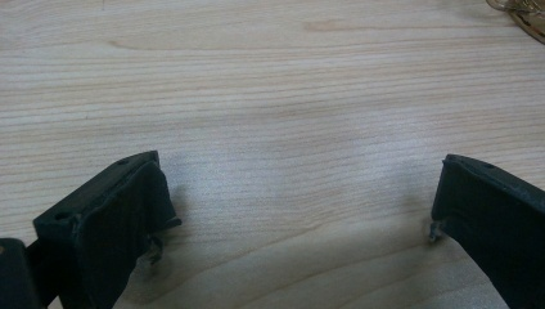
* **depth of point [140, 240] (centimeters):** 7.5
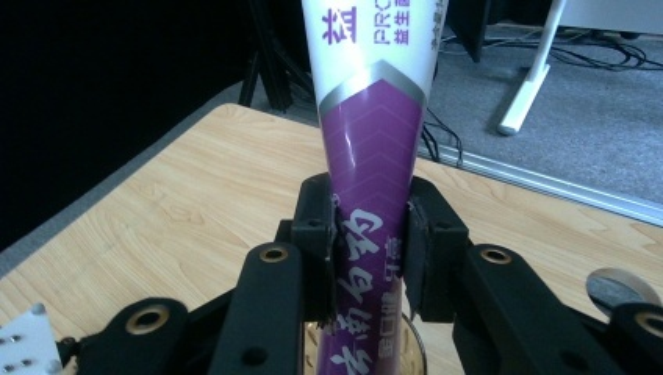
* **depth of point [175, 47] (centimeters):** 119.0
